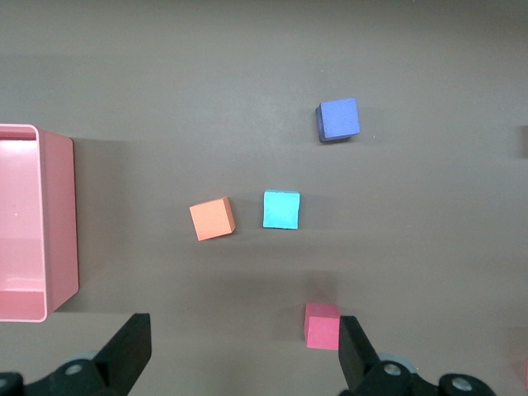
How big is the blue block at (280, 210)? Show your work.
Actual size ≈ 6.3 cm
Endpoints: (280, 228), (282, 191)
Apparent size = √((282 − 280)² + (228 − 191)²) = 37 px
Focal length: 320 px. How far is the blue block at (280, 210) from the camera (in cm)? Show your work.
Distance from the camera = focal length × actual size ÷ apparent size = 320 × 6.3 ÷ 37 = 54.5 cm
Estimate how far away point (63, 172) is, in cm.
56.5
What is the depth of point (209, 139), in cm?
59.0
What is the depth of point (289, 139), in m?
0.59
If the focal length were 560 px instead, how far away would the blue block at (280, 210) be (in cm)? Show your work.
Distance from the camera = focal length × actual size ÷ apparent size = 560 × 6.3 ÷ 37 = 95.4 cm
